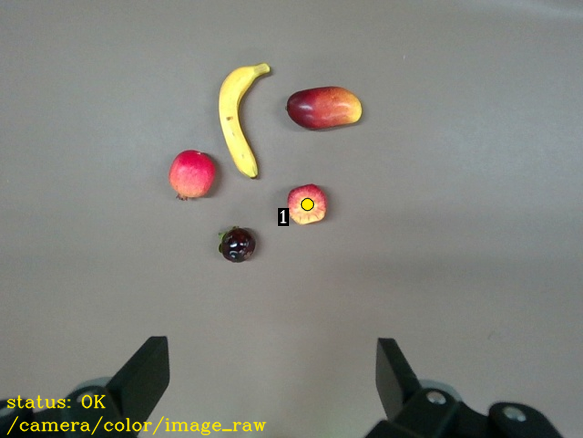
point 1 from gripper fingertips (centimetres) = 42.2
